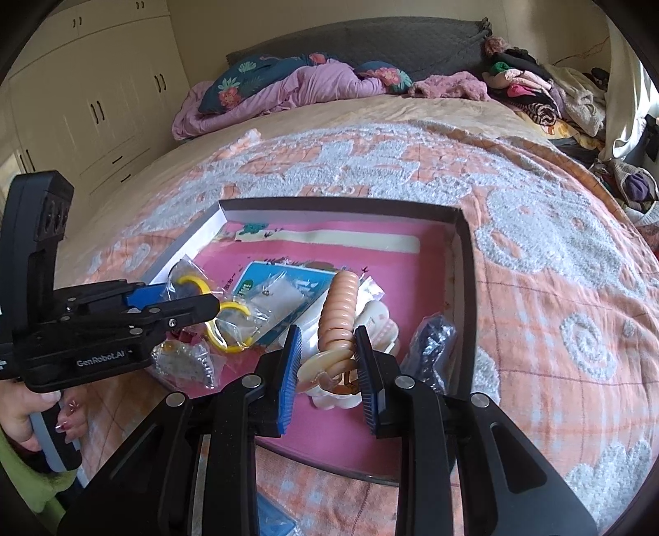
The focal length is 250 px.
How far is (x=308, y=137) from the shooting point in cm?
59.8

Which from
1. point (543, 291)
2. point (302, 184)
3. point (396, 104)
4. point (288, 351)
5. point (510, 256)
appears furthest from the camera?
point (396, 104)

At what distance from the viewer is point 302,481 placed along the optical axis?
11.5 centimetres

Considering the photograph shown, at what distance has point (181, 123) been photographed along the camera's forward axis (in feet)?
4.077

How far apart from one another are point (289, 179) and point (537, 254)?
369 mm

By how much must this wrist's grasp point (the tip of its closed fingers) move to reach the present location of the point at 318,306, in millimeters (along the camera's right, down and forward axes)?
(-7, -13, 42)

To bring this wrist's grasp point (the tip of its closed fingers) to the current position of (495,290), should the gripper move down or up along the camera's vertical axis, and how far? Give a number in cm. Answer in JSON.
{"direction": "up", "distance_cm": 2.0}

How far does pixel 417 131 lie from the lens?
0.516 metres

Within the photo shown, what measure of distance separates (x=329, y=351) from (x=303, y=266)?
138mm

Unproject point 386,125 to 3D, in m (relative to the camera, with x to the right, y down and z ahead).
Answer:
(0.153, -0.374, 0.565)

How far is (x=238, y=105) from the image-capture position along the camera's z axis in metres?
1.175

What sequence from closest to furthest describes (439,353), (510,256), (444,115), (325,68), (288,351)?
(288,351)
(439,353)
(510,256)
(444,115)
(325,68)

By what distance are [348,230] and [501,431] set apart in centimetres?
24.0

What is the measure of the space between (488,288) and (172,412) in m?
0.222

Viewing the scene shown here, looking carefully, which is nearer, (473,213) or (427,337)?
(427,337)

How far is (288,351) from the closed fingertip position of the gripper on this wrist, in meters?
0.037

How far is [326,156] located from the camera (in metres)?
0.460

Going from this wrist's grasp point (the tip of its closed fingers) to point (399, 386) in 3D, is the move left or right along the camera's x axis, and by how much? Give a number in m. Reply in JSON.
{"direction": "right", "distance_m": 0.022}

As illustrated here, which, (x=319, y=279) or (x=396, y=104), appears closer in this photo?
(x=319, y=279)

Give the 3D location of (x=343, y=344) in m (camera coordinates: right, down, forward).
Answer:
(0.008, 0.034, 0.112)

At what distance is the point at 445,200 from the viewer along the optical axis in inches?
11.36

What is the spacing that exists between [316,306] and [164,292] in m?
0.120

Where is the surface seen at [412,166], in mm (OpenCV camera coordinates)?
(140, -172, 376)

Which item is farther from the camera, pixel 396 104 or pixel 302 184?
pixel 396 104

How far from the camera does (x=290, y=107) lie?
1190mm

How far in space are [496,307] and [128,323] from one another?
247 mm

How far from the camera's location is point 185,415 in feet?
0.184
